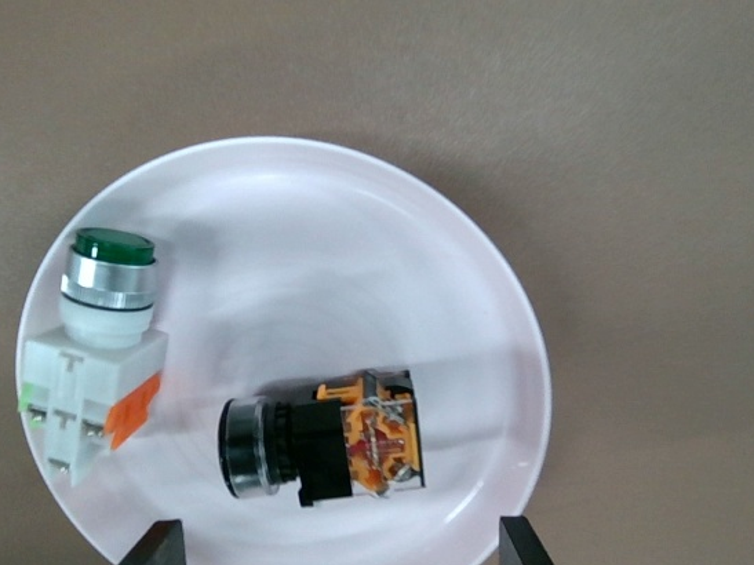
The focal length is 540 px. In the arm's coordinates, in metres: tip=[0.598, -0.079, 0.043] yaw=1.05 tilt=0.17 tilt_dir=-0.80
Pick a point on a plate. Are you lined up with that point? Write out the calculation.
Plate: at (310, 258)
Going straight down, the gripper lands at: (346, 495)
Offset right in the image ≈ -0.012 m
Offset up in the image ≈ 0.076 m
Image right, in the arm's axes = (cos(yaw), sin(yaw)) = (cos(1.05), sin(1.05)) = (0.498, 0.867)
Image up, in the arm's axes = (-sin(yaw), cos(yaw)) = (-0.867, 0.498)
Move = offset right × image right + offset up × image up = -0.012 × (0.498, 0.867) + 0.076 × (-0.867, 0.498) = (-0.072, 0.027) m
New position = tip + move = (0.598, -0.079) + (-0.072, 0.027) = (0.526, -0.052) m
Length of the move = √((-0.072)² + 0.027²) = 0.077 m
Lined up (within 0.02 m)? 0.077 ≥ 0.02, so no
